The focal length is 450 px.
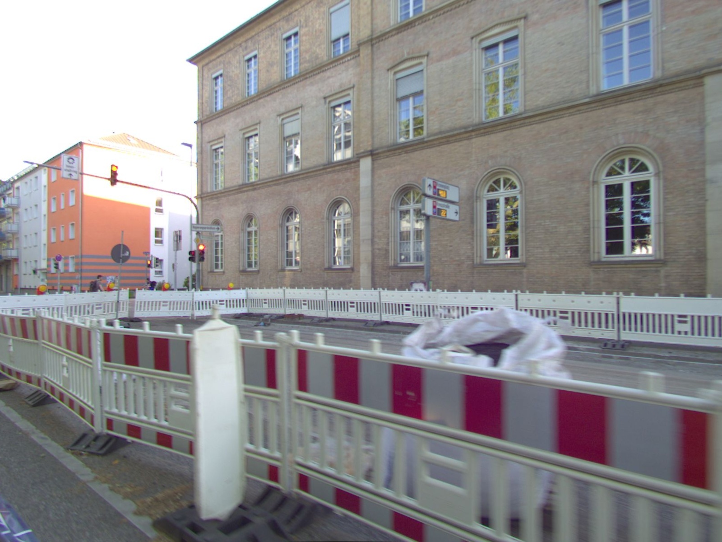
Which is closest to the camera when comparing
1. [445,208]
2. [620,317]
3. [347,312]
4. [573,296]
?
[620,317]

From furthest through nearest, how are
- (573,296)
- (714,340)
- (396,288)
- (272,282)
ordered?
(272,282) > (396,288) > (573,296) > (714,340)

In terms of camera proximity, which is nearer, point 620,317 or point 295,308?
point 620,317

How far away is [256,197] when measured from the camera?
71.1 feet

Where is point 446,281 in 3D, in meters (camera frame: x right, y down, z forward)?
(2.75, 0.32, 14.67)

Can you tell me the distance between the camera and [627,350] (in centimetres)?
907

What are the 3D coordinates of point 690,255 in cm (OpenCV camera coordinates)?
(757, -35, 1066)

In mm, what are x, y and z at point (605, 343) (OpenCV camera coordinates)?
(5259, 1510, 9915)

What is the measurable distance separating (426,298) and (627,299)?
4.86 m

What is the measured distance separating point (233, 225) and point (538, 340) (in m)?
16.8

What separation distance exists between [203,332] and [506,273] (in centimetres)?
911

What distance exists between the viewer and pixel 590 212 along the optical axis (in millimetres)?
11990

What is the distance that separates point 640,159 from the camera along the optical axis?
11.4 metres

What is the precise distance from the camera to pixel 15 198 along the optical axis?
49.6 metres

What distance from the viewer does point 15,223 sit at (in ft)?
162

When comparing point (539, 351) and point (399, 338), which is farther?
point (399, 338)

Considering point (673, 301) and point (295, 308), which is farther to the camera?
point (295, 308)

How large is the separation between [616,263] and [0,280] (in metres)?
67.9

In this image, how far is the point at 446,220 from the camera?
14.7 meters

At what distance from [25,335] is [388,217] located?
12.2 m

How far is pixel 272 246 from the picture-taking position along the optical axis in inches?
821

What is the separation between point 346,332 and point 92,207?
104 ft

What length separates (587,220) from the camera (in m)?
12.0
